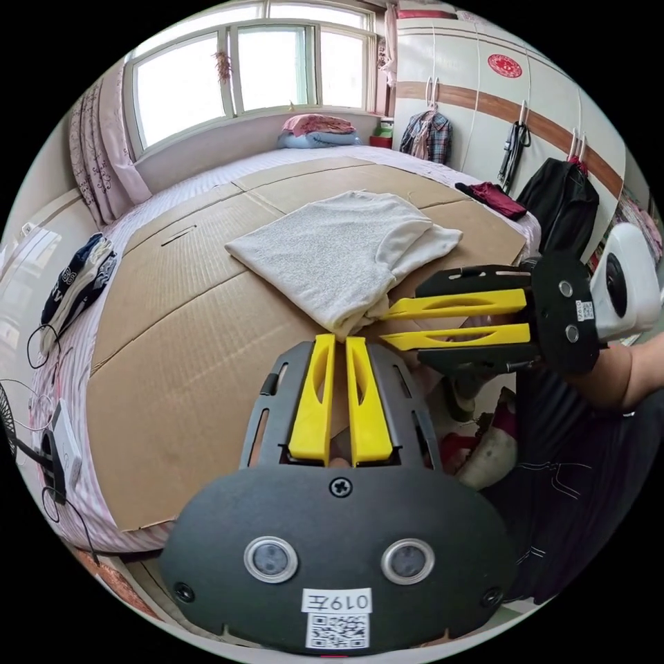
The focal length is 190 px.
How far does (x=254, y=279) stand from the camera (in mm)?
381

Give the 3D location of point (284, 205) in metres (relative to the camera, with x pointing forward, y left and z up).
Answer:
(0.599, 0.184, 0.474)

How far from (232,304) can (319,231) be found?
0.860ft

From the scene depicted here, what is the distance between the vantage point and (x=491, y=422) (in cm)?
55.4

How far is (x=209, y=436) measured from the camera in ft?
0.724

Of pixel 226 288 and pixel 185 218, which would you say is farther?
pixel 185 218

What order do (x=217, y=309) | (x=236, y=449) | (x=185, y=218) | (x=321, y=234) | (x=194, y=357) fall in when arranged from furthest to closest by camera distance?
(x=185, y=218), (x=321, y=234), (x=217, y=309), (x=194, y=357), (x=236, y=449)

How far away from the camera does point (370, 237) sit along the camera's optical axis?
0.405m

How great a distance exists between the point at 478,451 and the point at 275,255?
0.819 meters

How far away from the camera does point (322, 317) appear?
0.273 m

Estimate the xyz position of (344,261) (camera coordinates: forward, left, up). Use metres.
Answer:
(0.344, -0.017, 0.140)

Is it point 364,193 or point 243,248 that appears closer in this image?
point 243,248

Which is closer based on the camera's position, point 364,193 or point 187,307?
point 187,307

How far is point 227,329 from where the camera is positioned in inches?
12.40

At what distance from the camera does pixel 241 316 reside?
1.079 ft

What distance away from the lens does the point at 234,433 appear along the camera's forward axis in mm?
227

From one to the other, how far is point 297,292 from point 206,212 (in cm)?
79.1

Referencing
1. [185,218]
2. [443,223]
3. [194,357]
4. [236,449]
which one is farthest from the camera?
[185,218]

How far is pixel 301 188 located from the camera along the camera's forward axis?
71.1 centimetres

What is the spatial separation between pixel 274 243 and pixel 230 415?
1.195 ft

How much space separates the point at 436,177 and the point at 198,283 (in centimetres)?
166.0

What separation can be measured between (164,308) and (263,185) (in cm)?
83.4

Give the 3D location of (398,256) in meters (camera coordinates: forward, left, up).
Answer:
(0.386, -0.134, 0.172)
